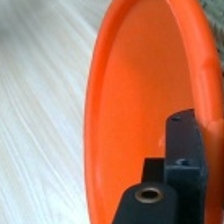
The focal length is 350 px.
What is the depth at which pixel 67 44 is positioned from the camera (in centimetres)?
43.9

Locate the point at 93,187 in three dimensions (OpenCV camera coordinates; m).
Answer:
(-0.012, 0.052, 0.251)

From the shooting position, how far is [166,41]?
0.584 ft

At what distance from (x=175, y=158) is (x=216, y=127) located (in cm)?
1.8

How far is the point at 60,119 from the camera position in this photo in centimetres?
38.7

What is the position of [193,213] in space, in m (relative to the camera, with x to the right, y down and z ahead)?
(0.018, 0.022, 0.075)

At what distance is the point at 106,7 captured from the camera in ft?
1.441

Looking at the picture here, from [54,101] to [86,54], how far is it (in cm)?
6.5

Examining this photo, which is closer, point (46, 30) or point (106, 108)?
point (106, 108)

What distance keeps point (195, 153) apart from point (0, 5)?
1.703 feet

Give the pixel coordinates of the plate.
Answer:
(151,88)

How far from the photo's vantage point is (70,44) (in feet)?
1.431

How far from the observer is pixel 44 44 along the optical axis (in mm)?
457

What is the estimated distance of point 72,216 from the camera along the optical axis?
327mm

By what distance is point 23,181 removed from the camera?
0.372m

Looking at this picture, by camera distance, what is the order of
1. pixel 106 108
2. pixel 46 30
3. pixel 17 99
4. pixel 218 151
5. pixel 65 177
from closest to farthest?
pixel 218 151
pixel 106 108
pixel 65 177
pixel 17 99
pixel 46 30

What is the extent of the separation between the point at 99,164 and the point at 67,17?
0.872 feet

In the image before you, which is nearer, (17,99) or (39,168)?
(39,168)
